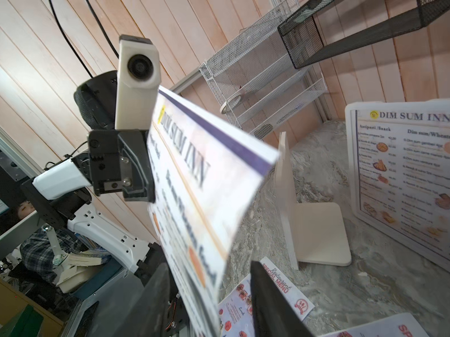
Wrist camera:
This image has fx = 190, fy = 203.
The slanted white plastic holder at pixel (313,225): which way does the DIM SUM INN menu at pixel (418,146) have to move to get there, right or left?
left
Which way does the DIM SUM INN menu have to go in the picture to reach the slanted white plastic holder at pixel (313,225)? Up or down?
down
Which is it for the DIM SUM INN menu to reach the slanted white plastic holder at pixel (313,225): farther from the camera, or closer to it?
farther
